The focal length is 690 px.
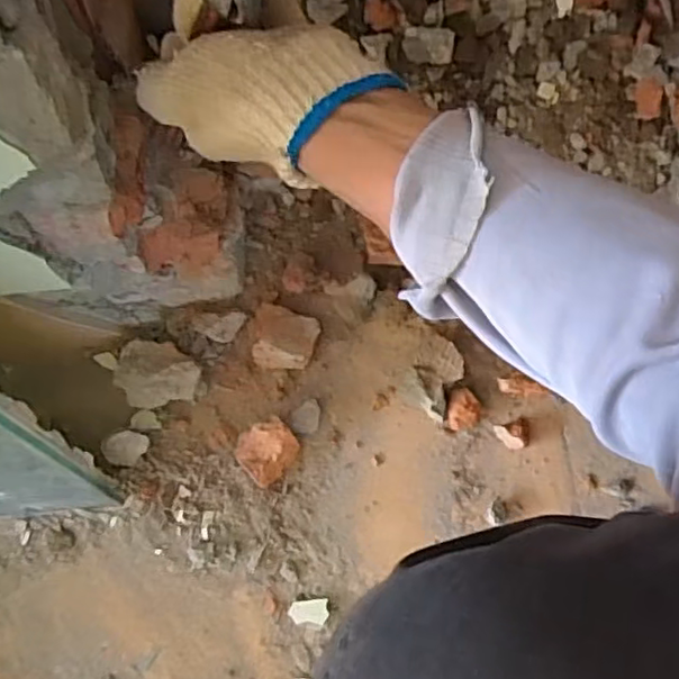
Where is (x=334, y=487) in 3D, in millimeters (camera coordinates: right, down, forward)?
(-4, 108, 505)

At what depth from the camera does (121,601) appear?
1.589 ft

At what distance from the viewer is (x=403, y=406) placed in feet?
1.72

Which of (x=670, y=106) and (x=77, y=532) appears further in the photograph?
(x=670, y=106)

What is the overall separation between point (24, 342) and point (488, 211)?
40.9 cm

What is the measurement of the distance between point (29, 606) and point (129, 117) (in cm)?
34.3

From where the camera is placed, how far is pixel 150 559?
49.3 centimetres

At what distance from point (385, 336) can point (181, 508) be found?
200 mm

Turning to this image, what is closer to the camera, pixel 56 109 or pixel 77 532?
pixel 56 109

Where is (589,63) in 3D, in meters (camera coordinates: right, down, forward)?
(0.203, -0.224, 0.560)

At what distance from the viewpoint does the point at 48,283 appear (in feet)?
1.46

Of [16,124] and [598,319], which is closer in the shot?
[598,319]

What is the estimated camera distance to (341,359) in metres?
0.54

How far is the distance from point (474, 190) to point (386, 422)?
281mm

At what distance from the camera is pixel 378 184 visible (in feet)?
0.94

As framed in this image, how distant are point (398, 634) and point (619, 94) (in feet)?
1.79

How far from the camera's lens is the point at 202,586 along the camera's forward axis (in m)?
0.48

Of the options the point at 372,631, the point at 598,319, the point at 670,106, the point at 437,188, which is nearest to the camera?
the point at 372,631

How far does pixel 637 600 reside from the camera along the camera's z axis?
144 mm

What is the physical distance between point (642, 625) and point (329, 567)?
1.212 ft

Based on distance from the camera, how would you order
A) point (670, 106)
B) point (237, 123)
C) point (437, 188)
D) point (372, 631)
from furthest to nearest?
point (670, 106), point (237, 123), point (437, 188), point (372, 631)

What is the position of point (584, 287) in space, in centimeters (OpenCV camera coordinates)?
(8.6, -1.8, 24.2)

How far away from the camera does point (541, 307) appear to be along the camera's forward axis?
25.3 cm
